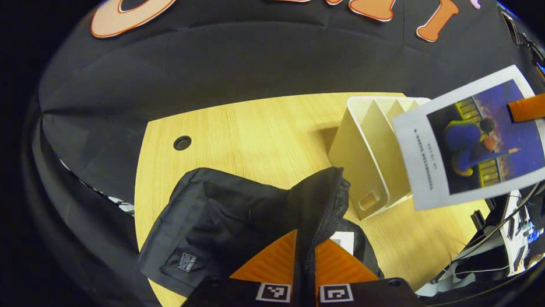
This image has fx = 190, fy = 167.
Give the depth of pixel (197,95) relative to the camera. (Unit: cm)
53.6 centimetres
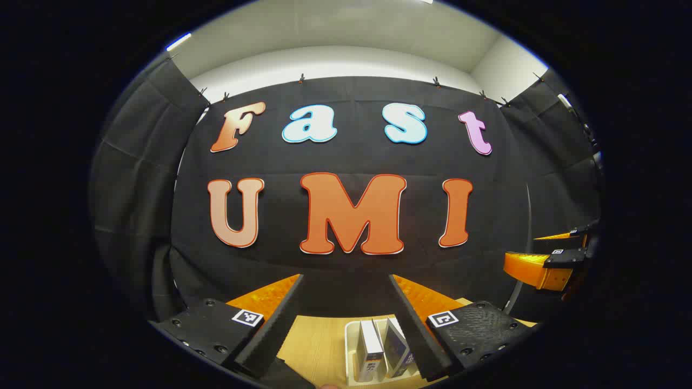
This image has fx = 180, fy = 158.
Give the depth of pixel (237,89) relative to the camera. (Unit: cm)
70.1 centimetres
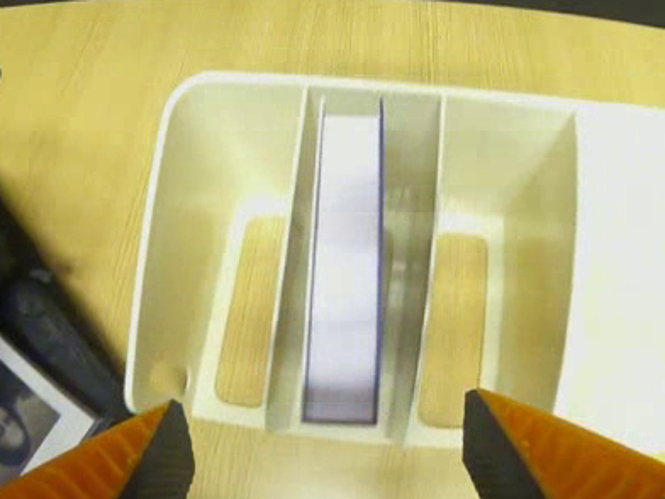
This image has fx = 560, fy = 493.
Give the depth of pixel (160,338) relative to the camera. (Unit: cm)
34.9 centimetres
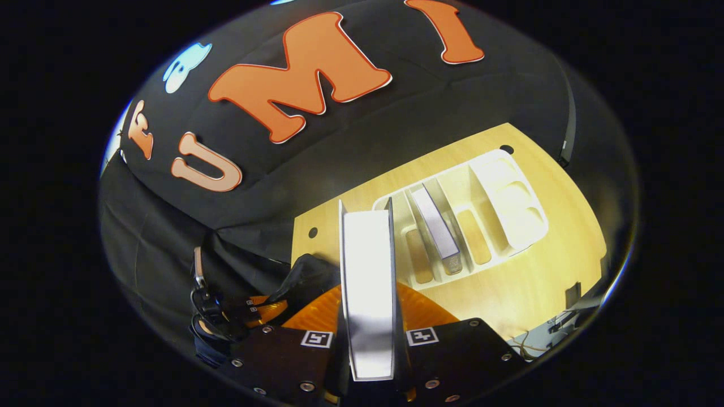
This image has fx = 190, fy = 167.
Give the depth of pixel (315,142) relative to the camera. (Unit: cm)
49.0 centimetres
